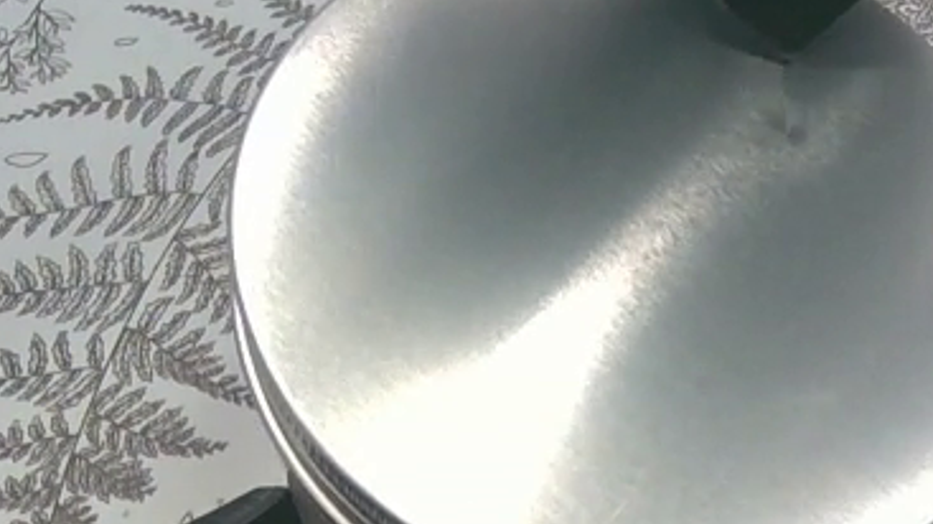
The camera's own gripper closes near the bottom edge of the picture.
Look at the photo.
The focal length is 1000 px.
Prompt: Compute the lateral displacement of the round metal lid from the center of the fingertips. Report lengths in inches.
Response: right: 0.2 in

